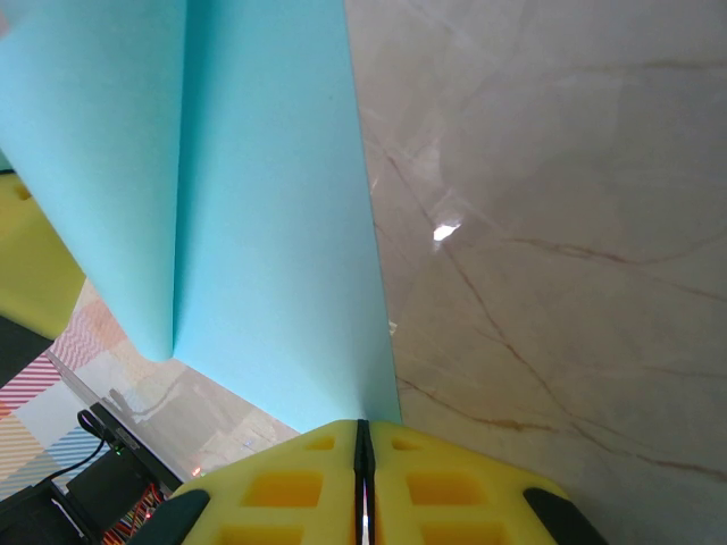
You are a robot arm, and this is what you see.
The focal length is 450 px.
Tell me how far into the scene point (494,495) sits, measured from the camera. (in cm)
6.0cm from the camera.
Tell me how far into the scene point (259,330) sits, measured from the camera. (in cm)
10.2cm from the camera.
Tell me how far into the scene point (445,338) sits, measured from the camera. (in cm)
6.3cm from the camera.
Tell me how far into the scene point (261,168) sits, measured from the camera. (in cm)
6.8cm from the camera.
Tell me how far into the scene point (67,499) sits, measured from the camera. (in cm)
41.9cm from the camera.
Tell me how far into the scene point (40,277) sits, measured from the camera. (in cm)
10.0cm from the camera.
